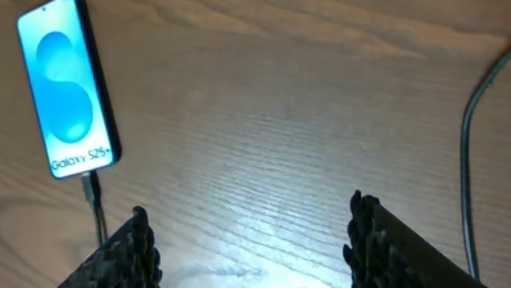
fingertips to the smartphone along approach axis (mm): 268
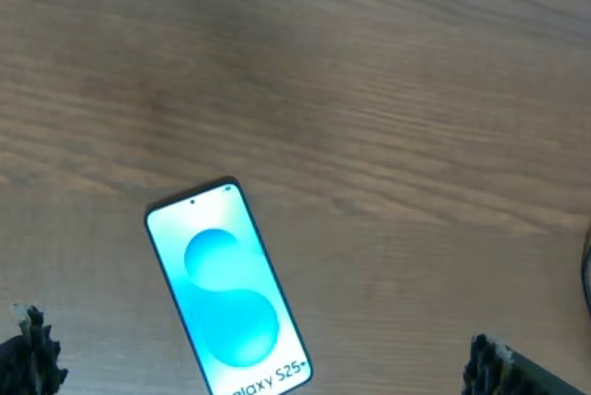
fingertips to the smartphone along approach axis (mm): 218
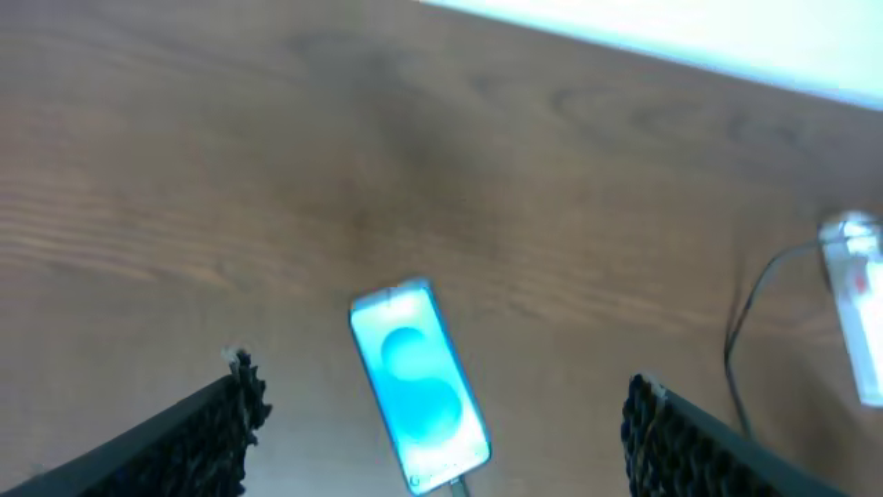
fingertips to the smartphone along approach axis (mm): 212
